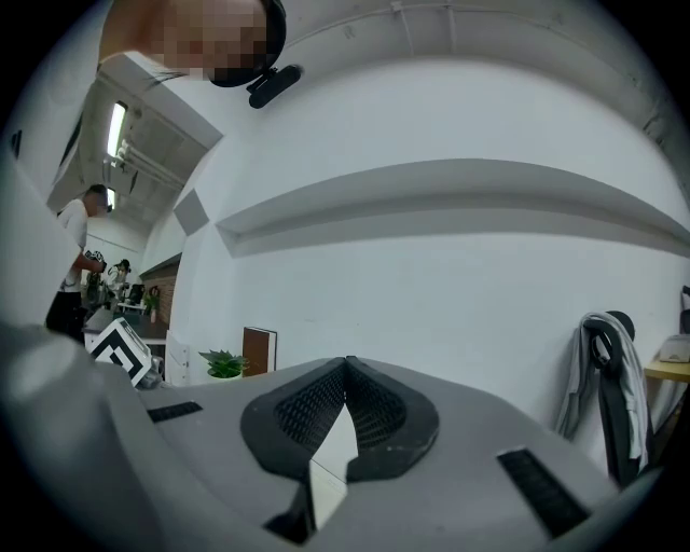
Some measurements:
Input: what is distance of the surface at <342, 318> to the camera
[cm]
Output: It's roughly 50.9 cm from the lens.
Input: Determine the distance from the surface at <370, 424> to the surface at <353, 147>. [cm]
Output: Close to 64.1 cm.
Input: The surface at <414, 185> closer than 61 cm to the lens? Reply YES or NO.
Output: YES.
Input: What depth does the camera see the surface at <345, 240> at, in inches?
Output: Maybe 22.3 in.
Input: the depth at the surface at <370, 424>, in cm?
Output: Approximately 7.5 cm.
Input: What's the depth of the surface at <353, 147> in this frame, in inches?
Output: The surface at <353, 147> sits about 18.0 in away.
